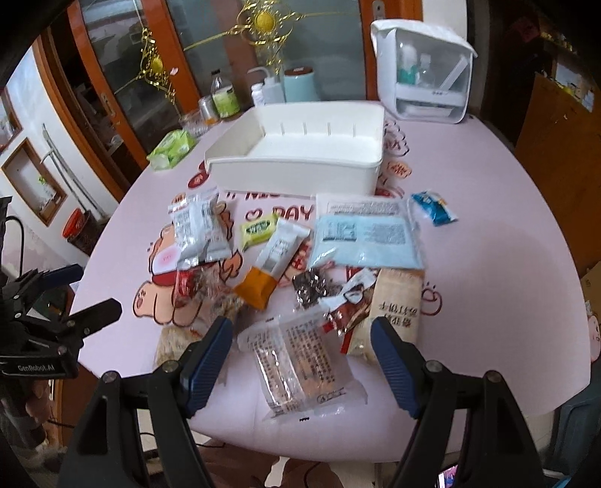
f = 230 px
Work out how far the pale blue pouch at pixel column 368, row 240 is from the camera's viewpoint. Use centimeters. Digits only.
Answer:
28.2
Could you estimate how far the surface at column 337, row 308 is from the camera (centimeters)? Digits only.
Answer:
24.7
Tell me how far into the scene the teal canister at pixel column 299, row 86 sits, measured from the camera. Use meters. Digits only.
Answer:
0.521
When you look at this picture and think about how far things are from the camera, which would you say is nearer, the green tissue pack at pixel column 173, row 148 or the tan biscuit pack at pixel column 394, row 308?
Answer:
tan biscuit pack
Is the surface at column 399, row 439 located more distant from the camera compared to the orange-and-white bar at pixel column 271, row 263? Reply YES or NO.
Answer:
NO
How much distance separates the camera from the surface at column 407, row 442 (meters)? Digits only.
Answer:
0.168
